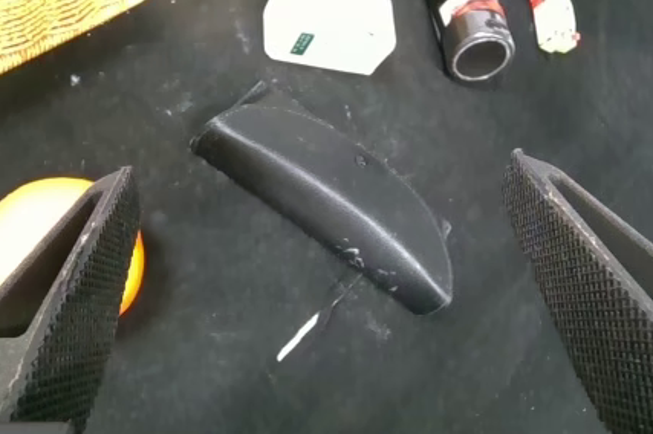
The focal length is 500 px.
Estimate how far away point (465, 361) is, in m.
0.317
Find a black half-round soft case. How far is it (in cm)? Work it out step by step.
Position in the image: (328, 207)
Opposite edges: (225, 110), (451, 277)
Span in pixels = √((451 − 225)² + (277 − 110)²) = 281 px
Physical span ≈ 16.5 cm
Distance = focal length × physical span / span in pixels = 500 × 16.5 / 281 = 29.4 cm
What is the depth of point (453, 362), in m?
0.314
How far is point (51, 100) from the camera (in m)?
0.282
